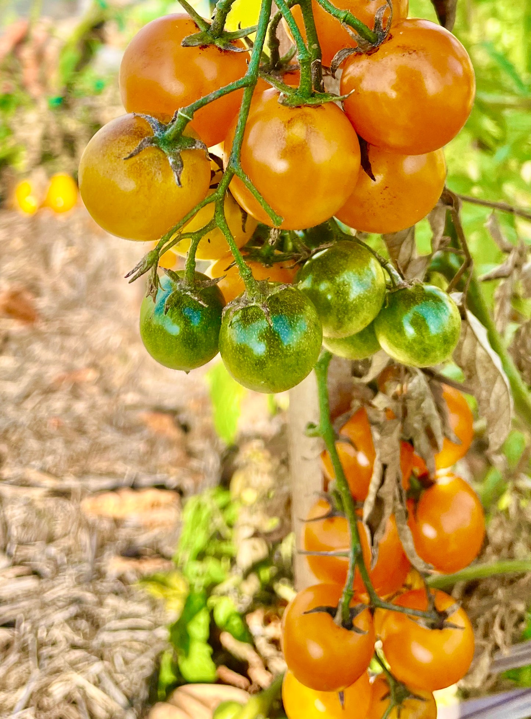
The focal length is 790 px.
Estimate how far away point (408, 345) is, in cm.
19.1
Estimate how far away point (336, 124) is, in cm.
16.1
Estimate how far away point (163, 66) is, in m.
0.174
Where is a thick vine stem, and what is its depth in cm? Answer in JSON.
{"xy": [351, 511], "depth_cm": 22.8}
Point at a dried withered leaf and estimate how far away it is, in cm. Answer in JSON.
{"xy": [485, 380], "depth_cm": 23.8}
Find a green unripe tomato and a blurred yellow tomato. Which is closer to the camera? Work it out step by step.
Green unripe tomato: at (271, 341), depth ≈ 16.3 cm
Blurred yellow tomato: at (216, 235), depth ≈ 19.4 cm
Compare the depths: 16.3 < 19.4
Closer to the camera: green unripe tomato
